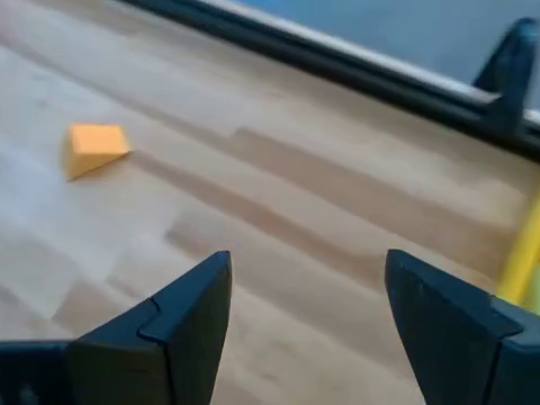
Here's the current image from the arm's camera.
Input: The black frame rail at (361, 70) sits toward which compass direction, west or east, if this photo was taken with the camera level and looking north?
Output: East.
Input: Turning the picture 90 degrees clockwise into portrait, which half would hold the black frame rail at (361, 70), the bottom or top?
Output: Bottom.
